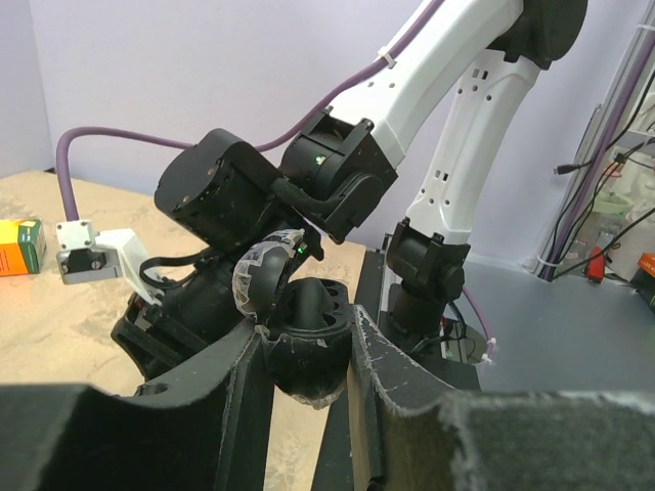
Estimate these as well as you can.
**I want to know how far the spot at (x=578, y=51) is from the camera. No need to be exact. Write numbers in words.**
six hundred three millimetres

**I want to know how far the spot at (x=562, y=16) is from the camera. No need to be exact. Write numbers in words.**
three hundred forty-six millimetres

**I want to know how far the spot at (x=131, y=161) is from the camera. No need to be exact. Write numbers in words.**
eight hundred twenty millimetres

